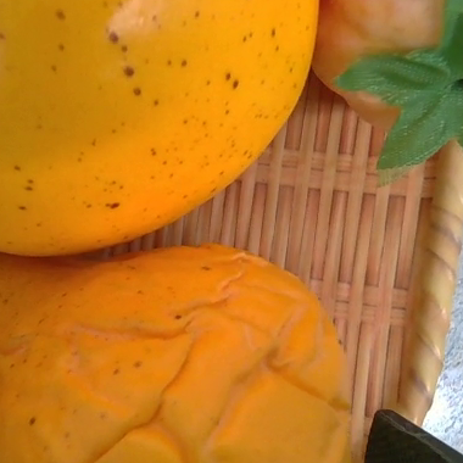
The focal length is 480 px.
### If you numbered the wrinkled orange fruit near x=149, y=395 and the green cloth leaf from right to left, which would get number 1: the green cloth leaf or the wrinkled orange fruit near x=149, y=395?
The green cloth leaf.

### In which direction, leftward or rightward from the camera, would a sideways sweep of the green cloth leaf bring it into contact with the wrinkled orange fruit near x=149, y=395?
Leftward.

